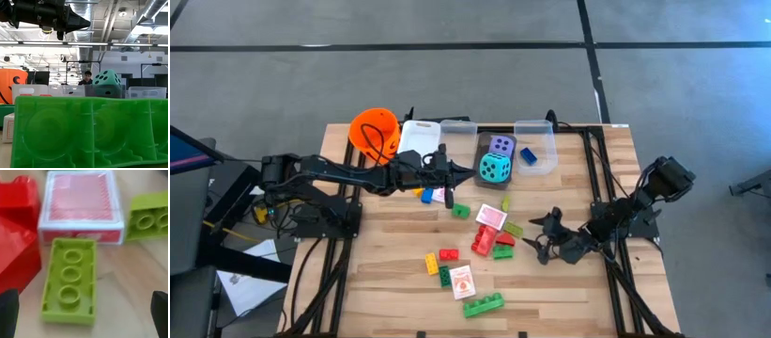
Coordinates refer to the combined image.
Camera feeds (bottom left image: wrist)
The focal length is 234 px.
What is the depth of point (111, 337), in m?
0.135
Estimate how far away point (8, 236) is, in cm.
15.3
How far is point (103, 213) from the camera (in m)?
0.187
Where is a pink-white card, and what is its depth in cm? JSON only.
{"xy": [81, 204], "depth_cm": 19.7}
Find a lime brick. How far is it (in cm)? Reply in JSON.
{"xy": [70, 279], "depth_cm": 14.8}
